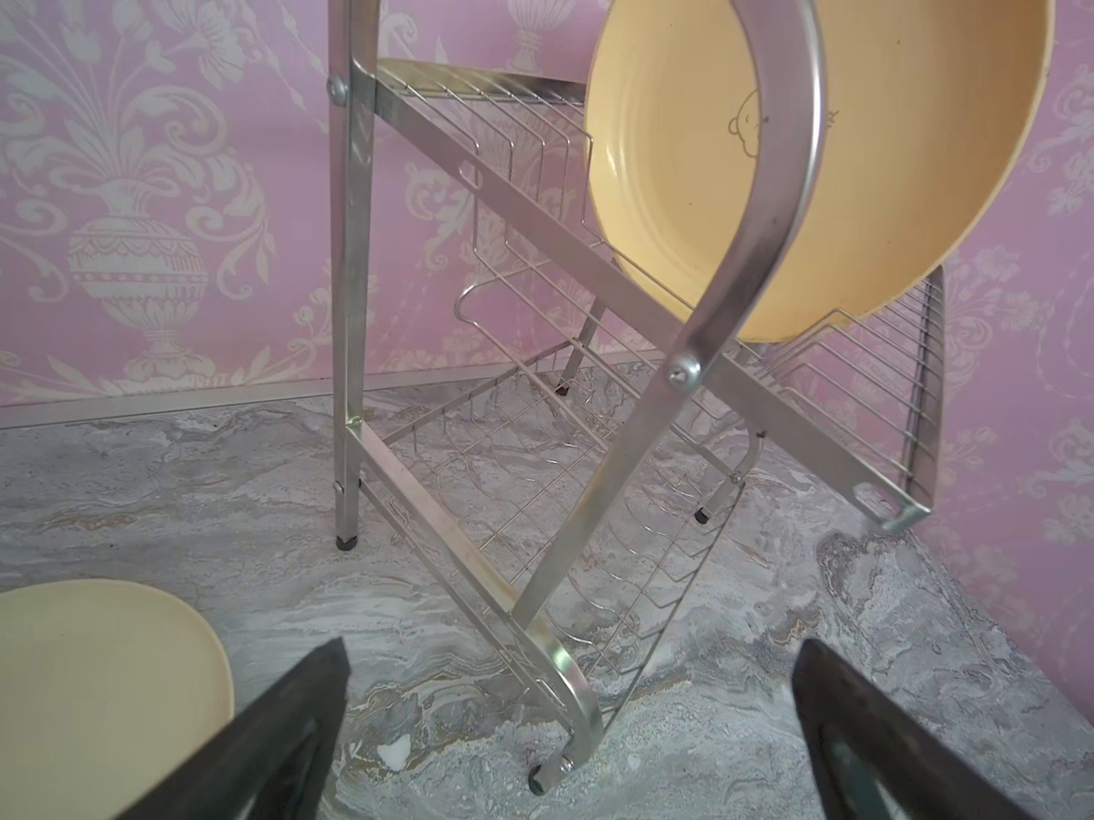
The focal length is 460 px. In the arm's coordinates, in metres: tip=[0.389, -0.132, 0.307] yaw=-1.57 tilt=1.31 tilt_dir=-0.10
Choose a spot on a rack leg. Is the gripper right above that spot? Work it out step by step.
Rack leg: pixel (363, 38)
Spot straight below the gripper: below the picture
Gap right in the picture: about -0.093 m
Gap up in the picture: about 0.165 m
Picture right, in the arm's axes = (cos(yaw), sin(yaw)) = (cos(-1.57), sin(-1.57)) = (0.001, -1.000)
Picture up, in the arm's axes = (-sin(yaw), cos(yaw)) = (1.000, 0.001)
Move = gap right * picture right + gap up * picture up = -0.093 * (0.001, -1.000) + 0.165 * (1.000, 0.001) = (0.165, 0.093) m
New position = tip + move = (0.389, -0.132) + (0.165, 0.093) = (0.554, -0.039) m
Length of the move = sqrt(0.165^2 + 0.093^2) = 0.189 m
Lined up (within 0.02 m)? 0.189 >= 0.02, so no
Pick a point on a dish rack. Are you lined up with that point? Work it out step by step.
Dish rack: pixel (558, 490)
Spot straight below the gripper: below the picture
Gap right in the picture: about 0.099 m
Gap up in the picture: about 0.276 m
Picture right, in the arm's axes = (cos(yaw), sin(yaw)) = (cos(-1.57), sin(-1.57)) = (0.001, -1.000)
Picture up, in the arm's axes = (-sin(yaw), cos(yaw)) = (1.000, 0.001)
Move = gap right * picture right + gap up * picture up = 0.099 * (0.001, -1.000) + 0.276 * (1.000, 0.001) = (0.276, -0.099) m
New position = tip + move = (0.389, -0.132) + (0.276, -0.099) = (0.665, -0.231) m
Length of the move = sqrt(0.276^2 + (-0.099)^2) = 0.293 m
Lined up (within 0.02 m)? 0.293 >= 0.02, so no
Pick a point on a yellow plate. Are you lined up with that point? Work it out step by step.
Yellow plate: pixel (937, 70)
Spot straight below the gripper: below the picture
Gap right in the picture: about 0.122 m
Gap up in the picture: about 0.189 m
Picture right, in the arm's axes = (cos(yaw), sin(yaw)) = (cos(-1.57), sin(-1.57)) = (0.001, -1.000)
Picture up, in the arm's axes = (-sin(yaw), cos(yaw)) = (1.000, 0.001)
Move = gap right * picture right + gap up * picture up = 0.122 * (0.001, -1.000) + 0.189 * (1.000, 0.001) = (0.189, -0.122) m
New position = tip + move = (0.389, -0.132) + (0.189, -0.122) = (0.578, -0.254) m
Length of the move = sqrt(0.189^2 + (-0.122)^2) = 0.225 m
Lined up (within 0.02 m)? 0.225 >= 0.02, so no
